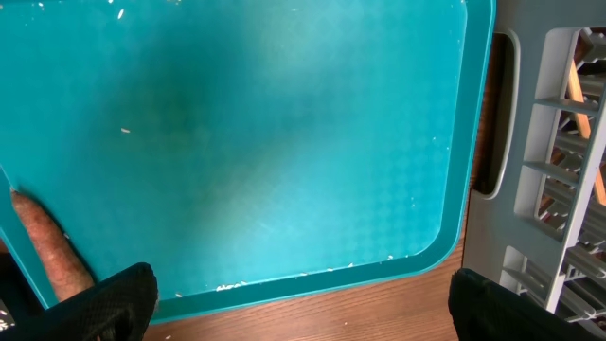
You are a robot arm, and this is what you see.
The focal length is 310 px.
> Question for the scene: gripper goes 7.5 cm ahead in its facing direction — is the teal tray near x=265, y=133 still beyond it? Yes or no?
Yes.
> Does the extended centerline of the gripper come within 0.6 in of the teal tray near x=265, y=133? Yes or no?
No.
